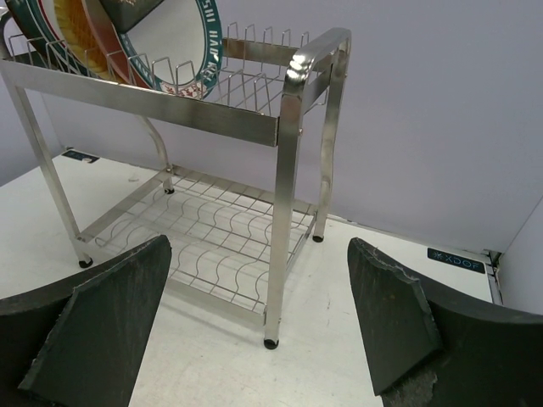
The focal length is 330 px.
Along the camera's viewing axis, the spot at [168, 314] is 54.9 centimetres out.
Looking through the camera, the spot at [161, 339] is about 51.4 centimetres away.
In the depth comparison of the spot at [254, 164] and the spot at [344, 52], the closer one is the spot at [344, 52].
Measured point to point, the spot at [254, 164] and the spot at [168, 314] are 38.8 centimetres apart.
